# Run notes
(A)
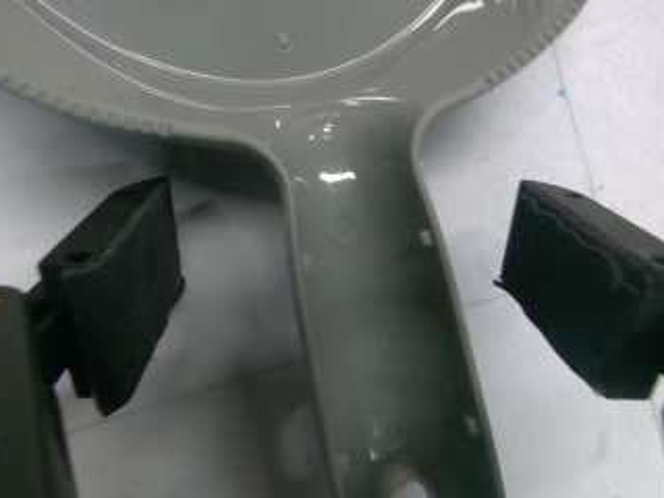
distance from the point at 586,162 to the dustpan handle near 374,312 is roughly 8.4 cm
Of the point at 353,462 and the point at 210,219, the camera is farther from the point at 210,219.
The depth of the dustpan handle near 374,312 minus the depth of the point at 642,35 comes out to -4.5 cm.
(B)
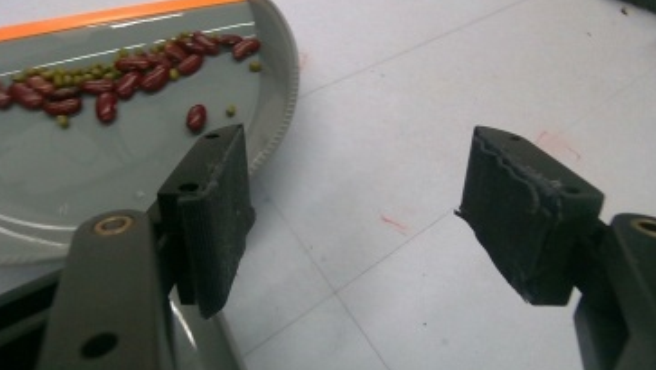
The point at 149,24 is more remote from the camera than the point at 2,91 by 3.5 cm.
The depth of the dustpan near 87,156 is 17.1 cm.
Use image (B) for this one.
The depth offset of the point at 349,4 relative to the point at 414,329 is 9.2 cm.
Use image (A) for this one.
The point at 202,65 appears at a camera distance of 10.2 cm.
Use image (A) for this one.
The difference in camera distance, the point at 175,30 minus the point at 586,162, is -2.9 cm.
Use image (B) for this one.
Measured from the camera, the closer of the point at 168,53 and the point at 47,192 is the point at 47,192.
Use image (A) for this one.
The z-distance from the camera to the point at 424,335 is 8.9 cm.
